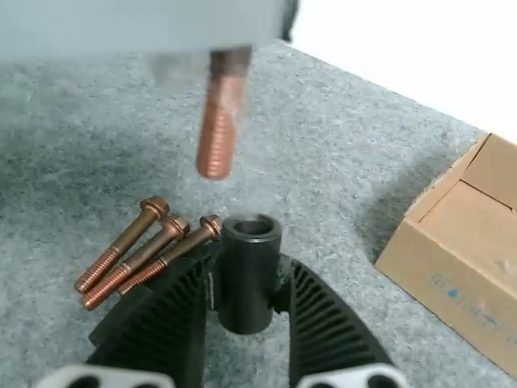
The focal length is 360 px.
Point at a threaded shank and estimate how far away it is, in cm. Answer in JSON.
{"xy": [102, 264], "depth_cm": 21.1}
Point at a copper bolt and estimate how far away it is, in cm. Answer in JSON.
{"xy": [155, 208], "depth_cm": 24.1}
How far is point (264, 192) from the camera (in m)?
0.285
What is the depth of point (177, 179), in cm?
28.0
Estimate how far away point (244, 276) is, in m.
0.112
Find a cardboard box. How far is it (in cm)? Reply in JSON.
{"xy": [451, 250], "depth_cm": 20.3}
